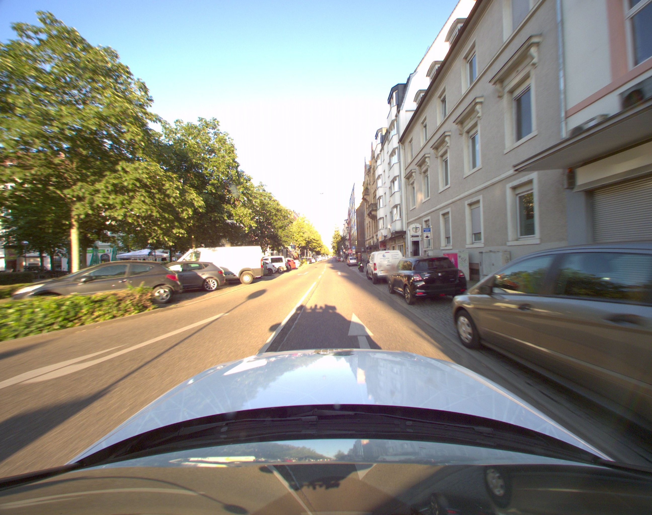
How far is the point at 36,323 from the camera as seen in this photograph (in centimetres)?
496

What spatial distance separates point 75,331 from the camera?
5183 mm

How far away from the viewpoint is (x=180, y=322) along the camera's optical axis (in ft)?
19.9

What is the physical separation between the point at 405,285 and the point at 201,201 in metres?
9.01

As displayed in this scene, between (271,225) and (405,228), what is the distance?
1783cm

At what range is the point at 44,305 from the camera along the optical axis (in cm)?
532

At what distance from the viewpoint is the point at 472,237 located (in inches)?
476

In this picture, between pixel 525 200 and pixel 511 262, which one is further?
pixel 525 200

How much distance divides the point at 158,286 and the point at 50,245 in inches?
1272

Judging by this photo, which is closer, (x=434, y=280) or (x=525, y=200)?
(x=434, y=280)

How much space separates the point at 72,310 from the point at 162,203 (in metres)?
7.03

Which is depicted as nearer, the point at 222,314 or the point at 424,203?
the point at 222,314

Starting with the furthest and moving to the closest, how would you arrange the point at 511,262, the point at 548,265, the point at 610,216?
the point at 610,216
the point at 511,262
the point at 548,265

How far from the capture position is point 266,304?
8.32 m

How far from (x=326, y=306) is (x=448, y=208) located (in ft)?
33.9

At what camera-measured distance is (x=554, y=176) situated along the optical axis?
7.33 meters

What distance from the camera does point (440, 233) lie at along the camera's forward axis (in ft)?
50.2

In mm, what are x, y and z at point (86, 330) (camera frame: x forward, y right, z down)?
(5379, -5377, 1618)

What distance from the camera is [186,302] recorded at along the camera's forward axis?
339 inches

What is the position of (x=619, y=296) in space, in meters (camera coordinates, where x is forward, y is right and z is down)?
(2.00, 2.37, 0.33)

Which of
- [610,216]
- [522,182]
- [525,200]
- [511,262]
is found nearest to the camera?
[511,262]

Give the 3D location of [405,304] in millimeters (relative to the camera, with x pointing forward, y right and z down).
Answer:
(7775, 2386, 1517)

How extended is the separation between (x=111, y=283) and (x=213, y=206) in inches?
352
